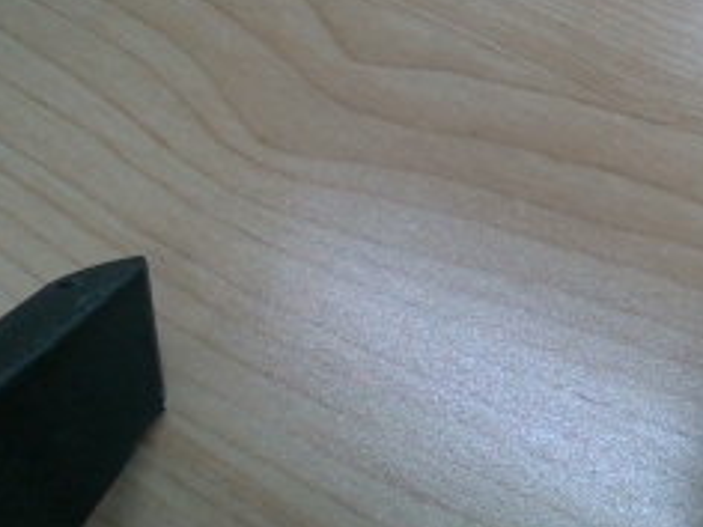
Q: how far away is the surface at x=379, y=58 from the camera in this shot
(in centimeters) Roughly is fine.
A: 13 centimeters.
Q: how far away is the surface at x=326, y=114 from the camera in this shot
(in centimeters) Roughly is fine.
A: 12 centimeters.
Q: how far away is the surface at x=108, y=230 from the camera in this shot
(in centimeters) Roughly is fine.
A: 12 centimeters.
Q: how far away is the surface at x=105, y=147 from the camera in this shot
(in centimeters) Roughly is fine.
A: 12 centimeters.
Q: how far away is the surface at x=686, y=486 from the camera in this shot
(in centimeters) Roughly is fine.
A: 9 centimeters.
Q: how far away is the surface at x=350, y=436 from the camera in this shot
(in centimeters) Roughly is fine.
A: 10 centimeters.
